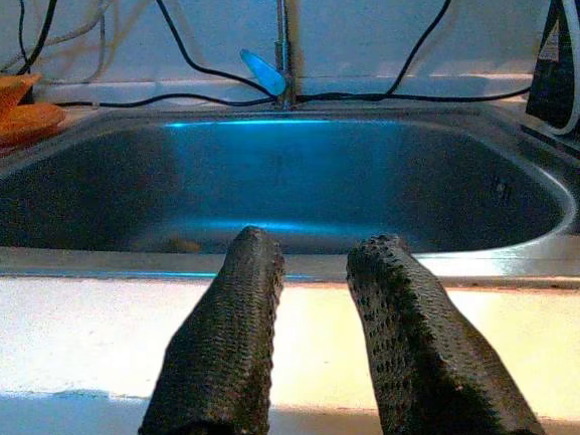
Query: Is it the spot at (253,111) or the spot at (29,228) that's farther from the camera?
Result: spot at (253,111)
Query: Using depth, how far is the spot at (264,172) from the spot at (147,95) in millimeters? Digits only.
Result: 225
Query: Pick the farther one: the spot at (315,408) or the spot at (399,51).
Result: spot at (399,51)
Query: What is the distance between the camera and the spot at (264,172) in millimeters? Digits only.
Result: 525
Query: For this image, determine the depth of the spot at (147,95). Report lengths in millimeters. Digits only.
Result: 591
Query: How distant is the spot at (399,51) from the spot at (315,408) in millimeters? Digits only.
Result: 514
